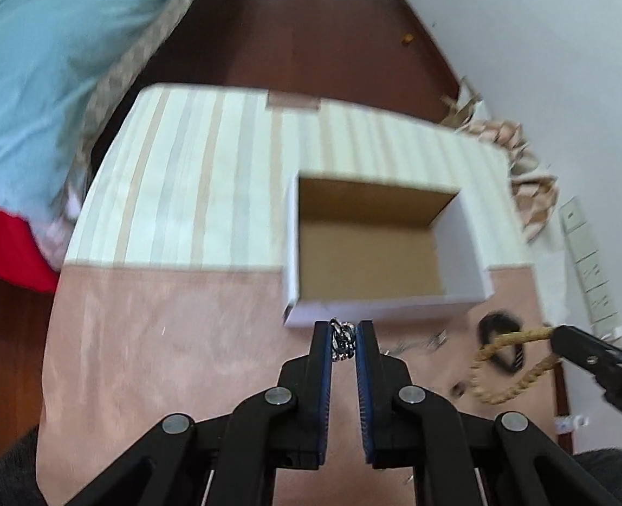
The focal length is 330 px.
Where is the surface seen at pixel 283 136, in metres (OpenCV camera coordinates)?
(-0.037, -0.146, 0.401)

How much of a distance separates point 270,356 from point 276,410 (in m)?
0.227

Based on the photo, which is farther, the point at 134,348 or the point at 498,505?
the point at 134,348

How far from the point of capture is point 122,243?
303 mm

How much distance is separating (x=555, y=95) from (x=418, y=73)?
2.497 ft

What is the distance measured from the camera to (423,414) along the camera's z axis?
65mm

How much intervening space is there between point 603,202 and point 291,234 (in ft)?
2.793

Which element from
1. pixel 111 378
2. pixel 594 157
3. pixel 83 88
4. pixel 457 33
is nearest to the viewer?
pixel 111 378

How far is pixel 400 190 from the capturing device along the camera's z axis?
315mm

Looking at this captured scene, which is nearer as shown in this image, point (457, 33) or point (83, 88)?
point (83, 88)

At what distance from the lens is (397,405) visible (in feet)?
0.229

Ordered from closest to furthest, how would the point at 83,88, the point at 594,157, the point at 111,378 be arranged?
the point at 111,378
the point at 83,88
the point at 594,157

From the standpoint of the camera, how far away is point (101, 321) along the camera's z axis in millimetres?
266

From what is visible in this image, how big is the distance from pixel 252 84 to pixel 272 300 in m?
1.034

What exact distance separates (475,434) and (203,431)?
0.062 meters

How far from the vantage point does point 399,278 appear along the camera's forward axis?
34.1 centimetres

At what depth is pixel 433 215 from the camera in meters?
0.358

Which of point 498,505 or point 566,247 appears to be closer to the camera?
point 498,505

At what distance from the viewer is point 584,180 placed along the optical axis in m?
0.667

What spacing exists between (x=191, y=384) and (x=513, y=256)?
411 millimetres

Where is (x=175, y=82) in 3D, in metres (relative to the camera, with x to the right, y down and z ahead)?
(-0.511, -0.614, 1.032)

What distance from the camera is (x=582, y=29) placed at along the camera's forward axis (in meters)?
0.551

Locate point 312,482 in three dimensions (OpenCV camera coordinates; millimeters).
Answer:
(-3, 200, 240)
